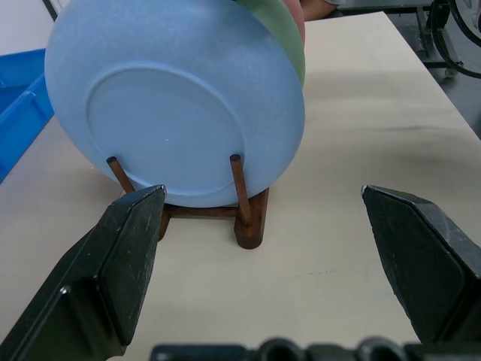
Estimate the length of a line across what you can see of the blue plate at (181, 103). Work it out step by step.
Actual span ≈ 17.6 cm
Endpoints: (52, 103), (303, 103)
Apparent span = 303 − 52 = 251 px
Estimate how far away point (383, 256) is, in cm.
8.9
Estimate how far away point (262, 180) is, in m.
0.236
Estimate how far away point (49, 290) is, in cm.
5.7
